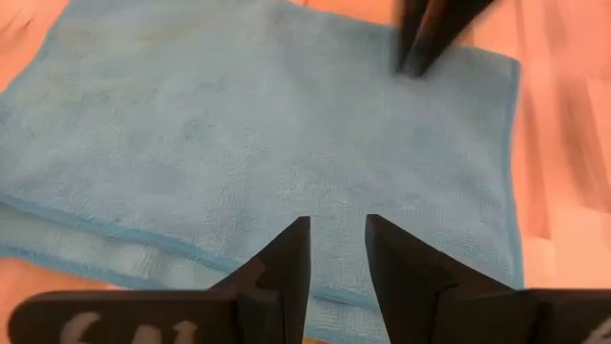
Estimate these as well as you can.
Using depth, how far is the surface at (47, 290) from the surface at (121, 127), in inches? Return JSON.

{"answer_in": 3.4}

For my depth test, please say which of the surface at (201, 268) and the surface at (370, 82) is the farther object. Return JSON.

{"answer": "surface at (370, 82)"}

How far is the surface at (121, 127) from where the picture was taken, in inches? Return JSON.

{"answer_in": 6.7}

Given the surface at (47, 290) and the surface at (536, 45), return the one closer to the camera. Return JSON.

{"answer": "surface at (47, 290)"}

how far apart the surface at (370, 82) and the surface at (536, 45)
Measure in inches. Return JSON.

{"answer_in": 5.9}

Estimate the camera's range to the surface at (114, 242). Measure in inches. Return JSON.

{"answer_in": 5.7}

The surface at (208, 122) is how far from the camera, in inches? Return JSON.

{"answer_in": 7.1}

